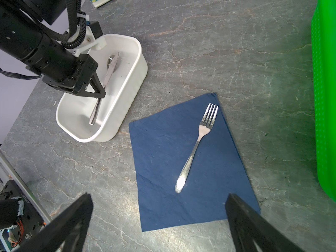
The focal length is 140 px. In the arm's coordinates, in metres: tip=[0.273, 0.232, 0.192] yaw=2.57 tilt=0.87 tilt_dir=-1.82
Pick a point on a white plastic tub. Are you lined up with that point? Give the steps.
White plastic tub: pixel (129, 98)
Spot straight below the gripper: (192, 185)
Offset right in the picture ≈ -0.125 m
Offset up in the picture ≈ 0.173 m
Picture right, in the arm's axes = (cos(yaw), sin(yaw)) = (cos(2.57), sin(2.57)) = (-0.841, 0.541)
Picture up, in the arm's axes = (-sin(yaw), cos(yaw)) = (-0.541, -0.841)
Move = offset right × picture right + offset up × picture up = -0.125 × (-0.841, 0.541) + 0.173 × (-0.541, -0.841) = (0.012, -0.213) m
Goal = tip + move = (0.273, 0.232) + (0.012, -0.213) = (0.285, 0.019) m
Distance to move = √(0.012² + (-0.213)²) = 0.213 m
Lined up (within 0.02 m)? 0.213 ≥ 0.02, so no
